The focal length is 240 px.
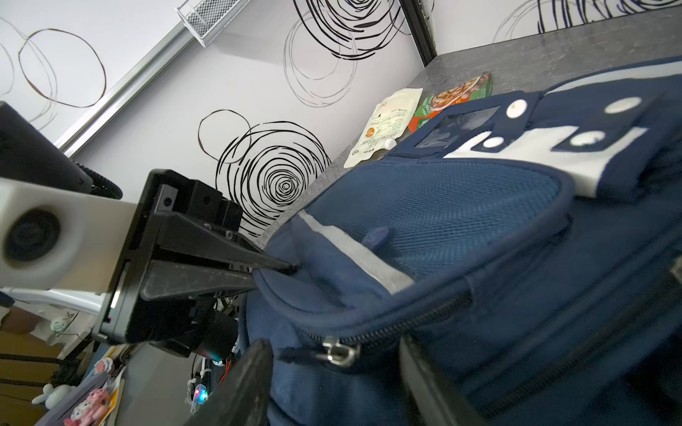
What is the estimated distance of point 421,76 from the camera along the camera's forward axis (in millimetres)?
622

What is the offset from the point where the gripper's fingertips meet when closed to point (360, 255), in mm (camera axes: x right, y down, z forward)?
(15, -29, 31)

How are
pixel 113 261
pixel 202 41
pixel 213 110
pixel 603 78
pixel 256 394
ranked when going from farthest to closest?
pixel 213 110 > pixel 202 41 > pixel 603 78 > pixel 113 261 > pixel 256 394

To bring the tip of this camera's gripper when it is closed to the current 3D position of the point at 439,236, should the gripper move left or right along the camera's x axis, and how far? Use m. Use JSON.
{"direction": "right", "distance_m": 0.057}

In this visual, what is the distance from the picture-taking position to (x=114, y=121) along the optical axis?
492mm

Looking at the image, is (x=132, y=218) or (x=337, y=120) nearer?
(x=132, y=218)

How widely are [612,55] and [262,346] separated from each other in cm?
51.0

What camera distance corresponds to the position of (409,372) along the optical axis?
79 millimetres

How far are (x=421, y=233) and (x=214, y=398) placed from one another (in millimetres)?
116

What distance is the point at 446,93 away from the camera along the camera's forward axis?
486 mm

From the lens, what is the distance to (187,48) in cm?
49.2

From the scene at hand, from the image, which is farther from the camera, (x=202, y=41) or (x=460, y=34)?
(x=460, y=34)

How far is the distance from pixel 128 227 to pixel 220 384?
0.416ft

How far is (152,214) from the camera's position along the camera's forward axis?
0.475 ft

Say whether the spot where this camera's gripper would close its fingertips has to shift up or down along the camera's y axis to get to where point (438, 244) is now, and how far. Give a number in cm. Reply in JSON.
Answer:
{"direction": "up", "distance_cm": 3.5}

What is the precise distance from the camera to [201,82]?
0.524 meters

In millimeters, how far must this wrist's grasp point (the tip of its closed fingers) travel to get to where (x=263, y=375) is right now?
26

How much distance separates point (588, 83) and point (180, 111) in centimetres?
64.6

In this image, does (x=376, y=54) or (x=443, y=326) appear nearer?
(x=443, y=326)

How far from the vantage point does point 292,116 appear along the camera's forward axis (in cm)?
62.1

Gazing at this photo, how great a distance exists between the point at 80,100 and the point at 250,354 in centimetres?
64.9

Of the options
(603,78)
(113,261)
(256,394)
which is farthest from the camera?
(603,78)

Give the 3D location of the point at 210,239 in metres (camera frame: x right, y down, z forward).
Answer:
(-0.072, 0.015, 0.140)

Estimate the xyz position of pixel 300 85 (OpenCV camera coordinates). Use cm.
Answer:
(-8.5, -30.0, 60.3)

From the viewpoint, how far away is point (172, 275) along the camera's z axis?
0.438ft

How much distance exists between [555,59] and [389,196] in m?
0.410

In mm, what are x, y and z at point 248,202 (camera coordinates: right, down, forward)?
(-233, -22, 653)
